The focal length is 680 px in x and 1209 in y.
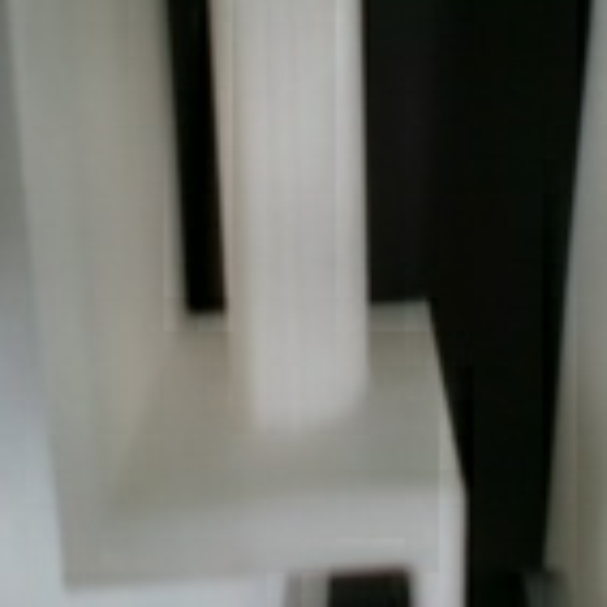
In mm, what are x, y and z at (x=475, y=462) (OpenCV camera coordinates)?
(20, 10, 78)

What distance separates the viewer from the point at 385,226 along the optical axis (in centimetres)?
7.3

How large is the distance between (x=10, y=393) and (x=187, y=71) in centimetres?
2.8

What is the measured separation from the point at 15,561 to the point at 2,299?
0.69 inches

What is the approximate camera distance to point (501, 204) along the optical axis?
72 millimetres

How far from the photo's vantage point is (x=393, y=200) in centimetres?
7.3

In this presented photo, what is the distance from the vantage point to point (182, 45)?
0.232ft

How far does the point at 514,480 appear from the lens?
78mm

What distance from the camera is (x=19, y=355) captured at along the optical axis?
0.078m

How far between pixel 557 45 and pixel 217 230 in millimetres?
38

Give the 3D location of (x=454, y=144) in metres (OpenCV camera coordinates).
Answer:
(0.016, -0.010, 0.072)

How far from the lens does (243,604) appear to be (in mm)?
82

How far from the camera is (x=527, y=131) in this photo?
7.1 cm

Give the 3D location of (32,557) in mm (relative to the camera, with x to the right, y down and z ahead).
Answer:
(-30, 16, 82)

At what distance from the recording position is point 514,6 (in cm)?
6.9
